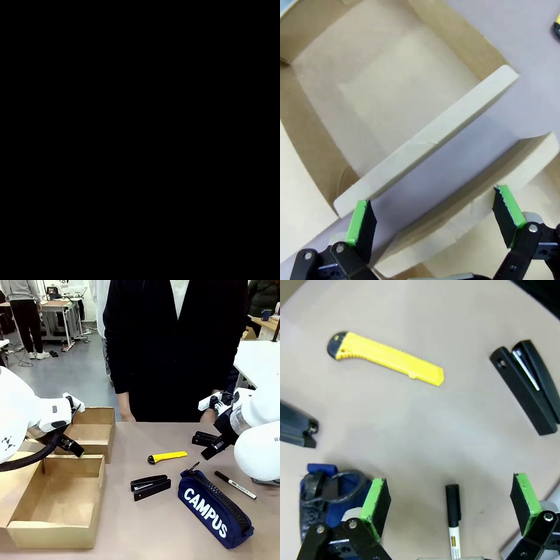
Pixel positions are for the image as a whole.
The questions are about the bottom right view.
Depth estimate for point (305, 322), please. 0.207 m
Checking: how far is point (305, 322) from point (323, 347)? 0.044 m
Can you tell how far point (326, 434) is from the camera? 0.200 m
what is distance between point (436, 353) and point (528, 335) 0.115 m
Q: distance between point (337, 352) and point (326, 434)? 0.079 m
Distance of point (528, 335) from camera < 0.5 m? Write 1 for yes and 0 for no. 1
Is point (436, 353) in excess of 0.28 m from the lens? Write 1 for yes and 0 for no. 0
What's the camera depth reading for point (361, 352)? 0.195 m
